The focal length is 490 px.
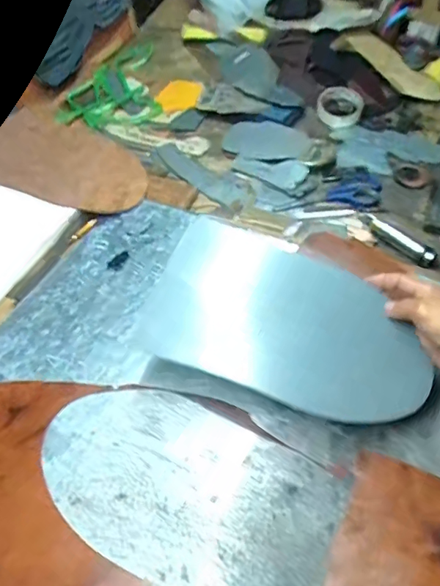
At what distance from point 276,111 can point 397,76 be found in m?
0.274

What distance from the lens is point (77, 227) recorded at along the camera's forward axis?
0.761 meters

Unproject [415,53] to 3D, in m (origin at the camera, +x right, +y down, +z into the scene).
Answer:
(0.454, -0.557, 1.105)

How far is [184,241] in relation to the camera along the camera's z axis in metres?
0.583

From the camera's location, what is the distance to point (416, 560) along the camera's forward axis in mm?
430

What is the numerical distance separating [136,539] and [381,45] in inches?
39.49

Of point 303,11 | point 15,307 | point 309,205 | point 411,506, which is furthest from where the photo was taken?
point 303,11

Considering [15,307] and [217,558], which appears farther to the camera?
[15,307]

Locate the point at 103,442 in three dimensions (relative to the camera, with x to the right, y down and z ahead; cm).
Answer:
(-12.6, 16.3, 54.6)

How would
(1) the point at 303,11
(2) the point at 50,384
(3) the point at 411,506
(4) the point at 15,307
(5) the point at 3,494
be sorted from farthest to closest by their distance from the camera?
(1) the point at 303,11
(4) the point at 15,307
(2) the point at 50,384
(5) the point at 3,494
(3) the point at 411,506

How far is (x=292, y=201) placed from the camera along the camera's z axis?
787mm

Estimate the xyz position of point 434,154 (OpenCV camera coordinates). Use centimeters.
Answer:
(38.6, -24.9, 85.6)

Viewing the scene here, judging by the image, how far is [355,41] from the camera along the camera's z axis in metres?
0.966

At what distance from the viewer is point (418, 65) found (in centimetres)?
104.3

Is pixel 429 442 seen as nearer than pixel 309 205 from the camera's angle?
Yes

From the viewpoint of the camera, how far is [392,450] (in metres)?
0.499

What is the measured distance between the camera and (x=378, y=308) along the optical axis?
1.664 ft

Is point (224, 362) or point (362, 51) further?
point (362, 51)

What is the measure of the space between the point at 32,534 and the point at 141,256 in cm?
37.1

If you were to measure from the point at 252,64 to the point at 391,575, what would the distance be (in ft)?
3.268

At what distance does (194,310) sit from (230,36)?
2.848ft

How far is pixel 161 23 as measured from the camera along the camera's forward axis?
116.7 cm

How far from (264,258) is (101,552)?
334mm
